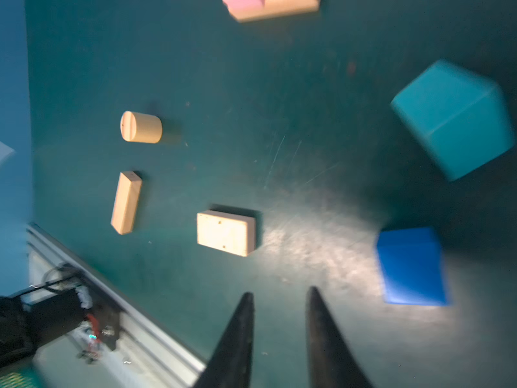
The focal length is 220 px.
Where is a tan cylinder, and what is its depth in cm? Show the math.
Pixel: (141, 127)
Endpoints: (140, 141), (142, 113)
Apparent size = sqrt((142 - 140)**2 + (141 - 113)**2) = 28 px
Real size ~ 2.9 cm
Depth = focal length * real size / apparent size = 220 * 2.9 / 28 = 22.8 cm
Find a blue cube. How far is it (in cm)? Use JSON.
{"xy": [451, 108], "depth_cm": 10.5}
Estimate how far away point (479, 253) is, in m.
0.123
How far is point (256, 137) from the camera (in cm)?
19.1
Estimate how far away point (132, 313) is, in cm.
31.1
